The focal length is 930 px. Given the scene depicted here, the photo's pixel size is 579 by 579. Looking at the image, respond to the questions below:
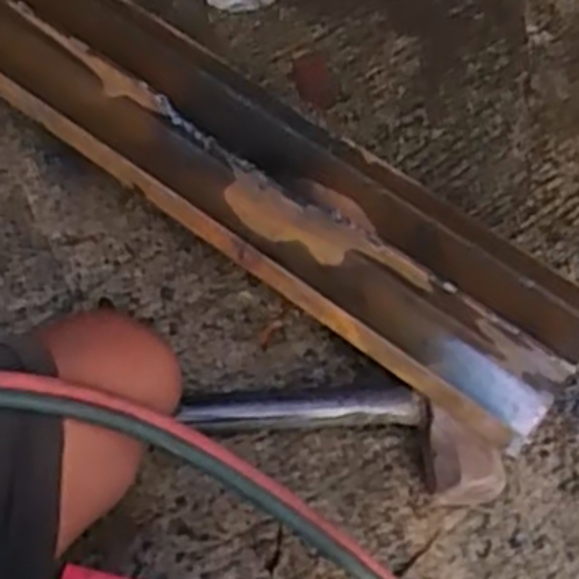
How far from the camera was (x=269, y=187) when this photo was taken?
0.827 m

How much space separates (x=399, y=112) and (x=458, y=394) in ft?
1.083

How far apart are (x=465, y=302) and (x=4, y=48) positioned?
49.8cm

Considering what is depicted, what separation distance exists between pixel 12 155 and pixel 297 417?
36.9 centimetres

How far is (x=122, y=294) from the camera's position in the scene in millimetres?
829

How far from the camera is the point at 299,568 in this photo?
0.748m

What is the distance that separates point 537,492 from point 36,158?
539 mm

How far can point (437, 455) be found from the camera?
752 mm

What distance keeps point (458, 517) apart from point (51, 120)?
0.489 metres

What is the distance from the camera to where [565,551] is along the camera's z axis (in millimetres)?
780

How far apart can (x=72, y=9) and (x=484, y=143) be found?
0.427m

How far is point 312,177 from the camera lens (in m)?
0.860

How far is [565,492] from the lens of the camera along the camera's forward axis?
2.629 ft

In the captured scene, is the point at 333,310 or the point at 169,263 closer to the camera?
the point at 333,310

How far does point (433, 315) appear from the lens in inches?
30.74

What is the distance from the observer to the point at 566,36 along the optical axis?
1.004 m

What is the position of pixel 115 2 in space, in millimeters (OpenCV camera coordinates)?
(-164, -271, 860)

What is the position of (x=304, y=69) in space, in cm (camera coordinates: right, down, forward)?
(1.5, -22.9, 95.5)

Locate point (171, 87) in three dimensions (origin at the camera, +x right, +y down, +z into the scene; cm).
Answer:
(-11.3, -19.4, 88.0)

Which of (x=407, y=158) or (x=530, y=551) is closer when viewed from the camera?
(x=530, y=551)

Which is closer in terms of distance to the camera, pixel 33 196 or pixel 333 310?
pixel 333 310
